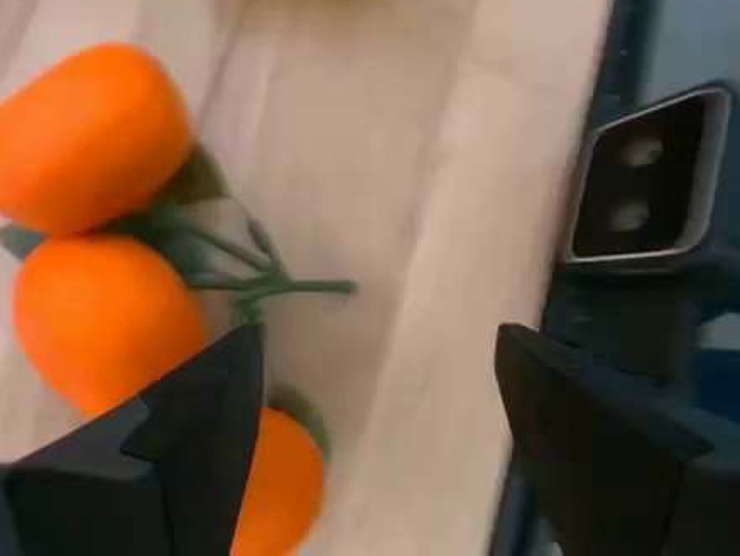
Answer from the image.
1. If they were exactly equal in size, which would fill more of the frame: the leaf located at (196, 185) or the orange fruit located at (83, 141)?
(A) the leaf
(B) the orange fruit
B
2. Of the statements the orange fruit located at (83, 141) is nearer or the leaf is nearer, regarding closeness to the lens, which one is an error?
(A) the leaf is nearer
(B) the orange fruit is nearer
A
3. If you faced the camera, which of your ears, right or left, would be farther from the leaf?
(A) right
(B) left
B
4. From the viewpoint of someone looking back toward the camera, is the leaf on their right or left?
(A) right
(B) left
A
